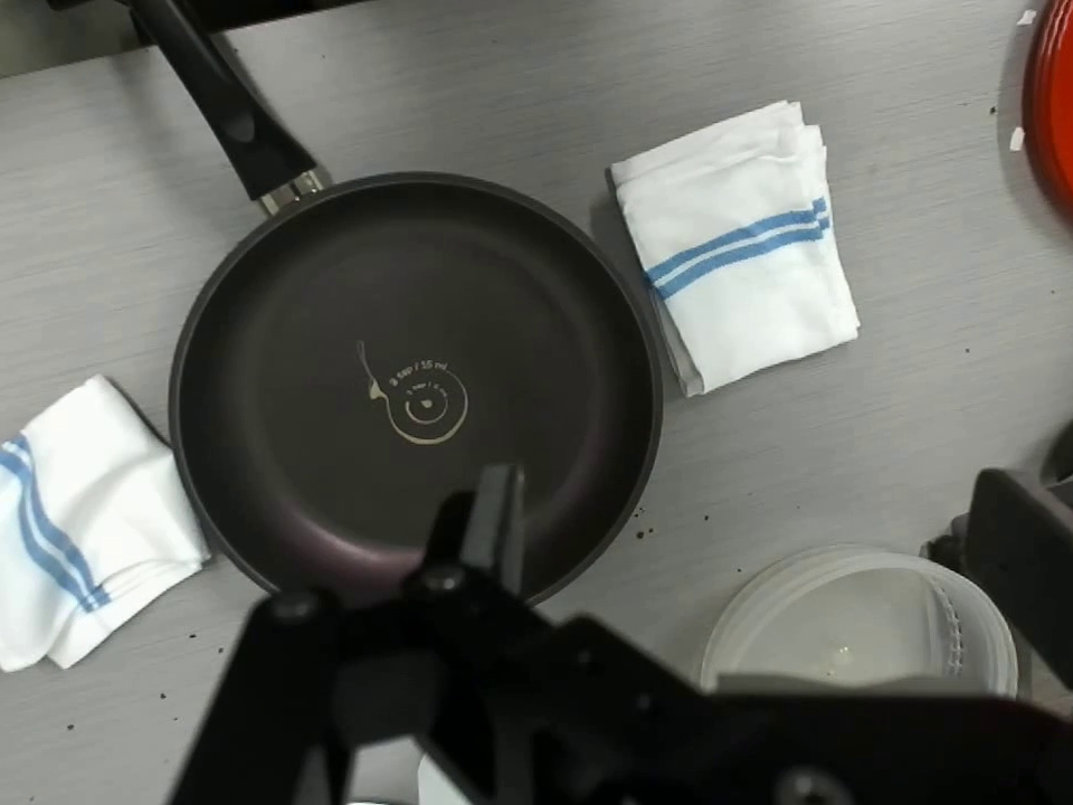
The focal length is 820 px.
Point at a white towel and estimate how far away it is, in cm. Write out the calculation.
Pixel: (53, 521)
Edge pixels: (7, 443), (124, 621)
Size in pixels = sqrt((124 - 7)**2 + (621 - 443)**2) = 213 px
Physical size ~ 14.1 cm
Depth = focal length * physical size / size in pixels = 820 * 14.1 / 213 = 54.3 cm
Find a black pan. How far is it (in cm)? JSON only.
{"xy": [415, 344], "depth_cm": 56.2}
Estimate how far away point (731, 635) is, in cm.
64.2
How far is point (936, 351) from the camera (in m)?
0.64
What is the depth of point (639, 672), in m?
0.09
